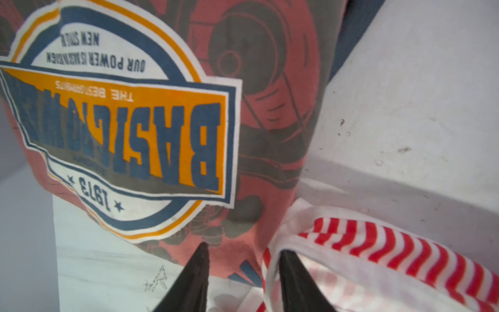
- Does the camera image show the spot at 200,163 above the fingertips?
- Yes.
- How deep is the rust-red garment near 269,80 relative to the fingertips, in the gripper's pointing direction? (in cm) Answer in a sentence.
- The approach depth from the fingertips to the rust-red garment near 269,80 is about 1.4 centimetres.
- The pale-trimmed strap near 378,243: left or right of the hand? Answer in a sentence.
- From the hand's current position, the pale-trimmed strap near 378,243 is to the right.
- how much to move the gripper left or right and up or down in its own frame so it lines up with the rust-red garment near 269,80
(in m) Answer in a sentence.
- In gripper coordinates, pointing the fingers straight at the rust-red garment near 269,80 calls for a shift of 0.011 metres right and 0.080 metres up.
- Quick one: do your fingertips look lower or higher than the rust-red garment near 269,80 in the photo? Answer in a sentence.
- The fingertips are lower in the photo.
